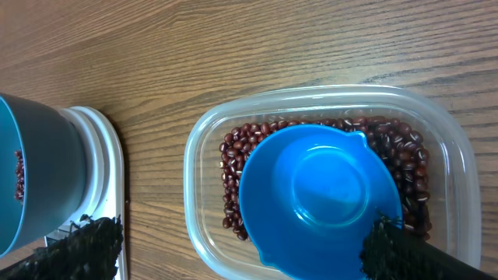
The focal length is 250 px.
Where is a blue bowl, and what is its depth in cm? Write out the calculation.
Position in the image: (39, 132)
Endpoints: (42, 104), (42, 236)
Size in pixels = 236 - 104 = 132 px
Real size ≈ 13.2 cm
Distance from the camera = focal length * real size / size in pixels = 250 * 13.2 / 132 = 25.0 cm
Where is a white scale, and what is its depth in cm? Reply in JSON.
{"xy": [103, 201], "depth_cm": 29.0}
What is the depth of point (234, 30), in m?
0.242
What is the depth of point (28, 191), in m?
0.211
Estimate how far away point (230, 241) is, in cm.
18.8
